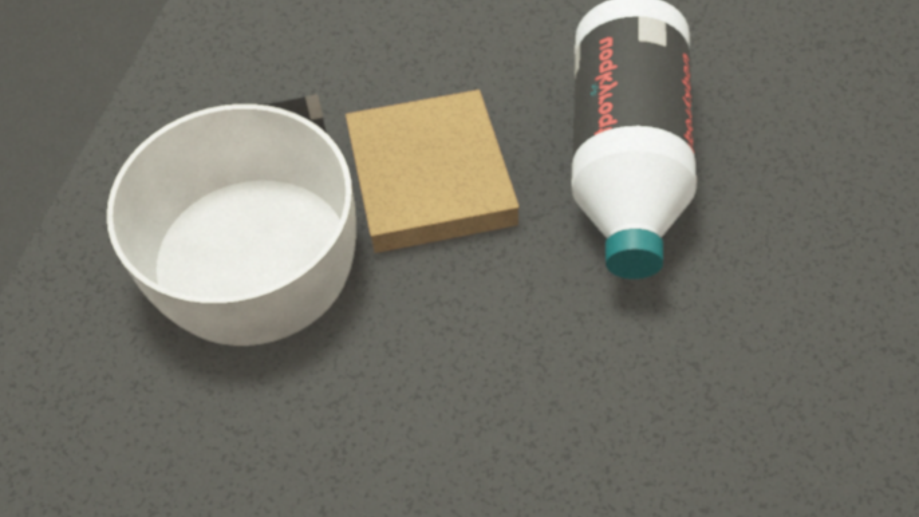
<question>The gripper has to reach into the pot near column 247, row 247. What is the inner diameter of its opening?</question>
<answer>120 mm</answer>
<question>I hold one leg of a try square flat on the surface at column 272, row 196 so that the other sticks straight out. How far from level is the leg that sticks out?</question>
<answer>90°</answer>
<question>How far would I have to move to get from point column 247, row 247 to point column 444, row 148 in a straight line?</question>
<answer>128 mm</answer>
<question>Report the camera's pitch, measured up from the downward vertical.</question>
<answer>33°</answer>
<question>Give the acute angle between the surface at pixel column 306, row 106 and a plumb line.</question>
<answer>0°</answer>
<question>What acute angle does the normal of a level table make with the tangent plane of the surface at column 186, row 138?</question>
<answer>1°</answer>
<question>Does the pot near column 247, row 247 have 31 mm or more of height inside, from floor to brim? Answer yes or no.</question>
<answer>yes</answer>
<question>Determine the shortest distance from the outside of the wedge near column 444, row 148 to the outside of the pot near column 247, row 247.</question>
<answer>8 mm</answer>
